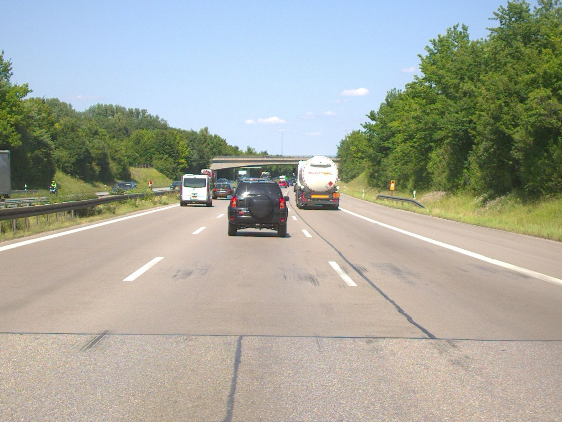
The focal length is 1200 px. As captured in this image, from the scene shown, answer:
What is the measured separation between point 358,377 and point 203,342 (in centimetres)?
231

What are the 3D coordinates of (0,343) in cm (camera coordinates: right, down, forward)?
(-254, 119, 1091)

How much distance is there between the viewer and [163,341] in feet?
36.5

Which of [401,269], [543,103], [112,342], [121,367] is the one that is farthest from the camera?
[543,103]

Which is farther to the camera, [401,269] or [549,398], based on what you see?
[401,269]

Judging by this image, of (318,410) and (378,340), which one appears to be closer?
(318,410)

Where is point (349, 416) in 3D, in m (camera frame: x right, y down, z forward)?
(0.44, 1.32, 7.76)

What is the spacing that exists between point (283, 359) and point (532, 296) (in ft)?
25.3

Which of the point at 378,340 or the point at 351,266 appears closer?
the point at 378,340

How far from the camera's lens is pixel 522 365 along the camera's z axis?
10.2 m

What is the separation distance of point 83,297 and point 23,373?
20.0 feet

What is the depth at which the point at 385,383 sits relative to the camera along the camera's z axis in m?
9.11

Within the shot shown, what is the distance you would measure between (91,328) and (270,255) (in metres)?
12.8

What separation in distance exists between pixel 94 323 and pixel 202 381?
3756 millimetres

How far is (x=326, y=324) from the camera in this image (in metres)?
13.0

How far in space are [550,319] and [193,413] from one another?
7161 mm

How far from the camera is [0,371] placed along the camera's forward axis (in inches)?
369

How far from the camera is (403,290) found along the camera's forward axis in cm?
1772

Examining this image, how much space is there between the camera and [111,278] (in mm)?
18143

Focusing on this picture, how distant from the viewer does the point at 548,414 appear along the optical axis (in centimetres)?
808

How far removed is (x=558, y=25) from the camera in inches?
2503

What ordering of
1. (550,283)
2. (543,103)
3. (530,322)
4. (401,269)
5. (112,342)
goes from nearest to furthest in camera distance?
(112,342)
(530,322)
(550,283)
(401,269)
(543,103)

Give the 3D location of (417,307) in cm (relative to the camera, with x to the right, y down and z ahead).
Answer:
(171, 120, 1510)
